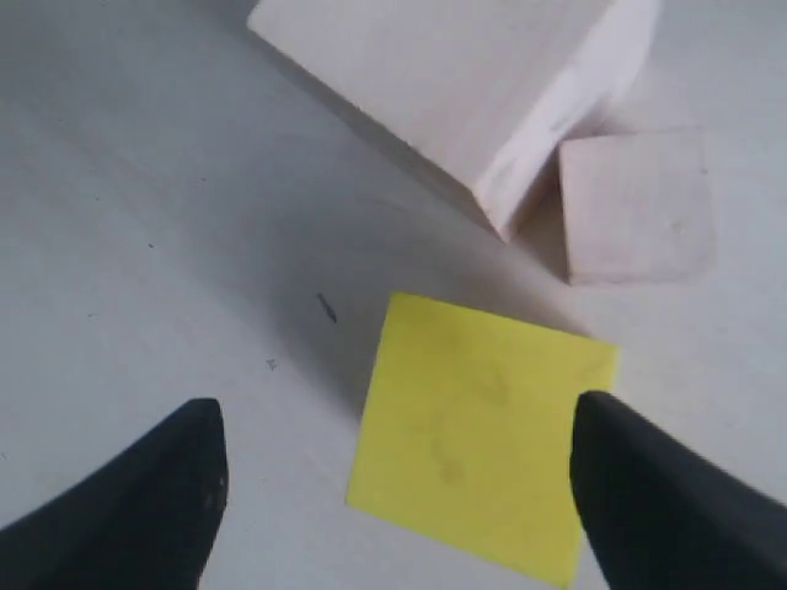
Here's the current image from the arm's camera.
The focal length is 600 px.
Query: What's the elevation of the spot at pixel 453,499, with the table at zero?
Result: around 60 millimeters
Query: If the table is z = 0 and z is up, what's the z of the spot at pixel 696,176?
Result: around 40 millimeters
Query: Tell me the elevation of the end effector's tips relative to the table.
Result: around 102 millimeters
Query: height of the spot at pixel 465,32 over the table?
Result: around 81 millimeters
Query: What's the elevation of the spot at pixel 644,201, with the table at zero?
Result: around 40 millimeters
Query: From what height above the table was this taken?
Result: around 221 millimeters
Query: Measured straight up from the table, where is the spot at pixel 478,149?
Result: around 80 millimeters
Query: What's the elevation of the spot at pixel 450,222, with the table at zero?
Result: around 0 millimeters
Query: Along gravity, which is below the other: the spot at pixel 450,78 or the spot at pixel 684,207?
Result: the spot at pixel 684,207
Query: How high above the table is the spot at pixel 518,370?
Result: around 60 millimeters
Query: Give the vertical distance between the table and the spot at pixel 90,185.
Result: around 0 millimeters
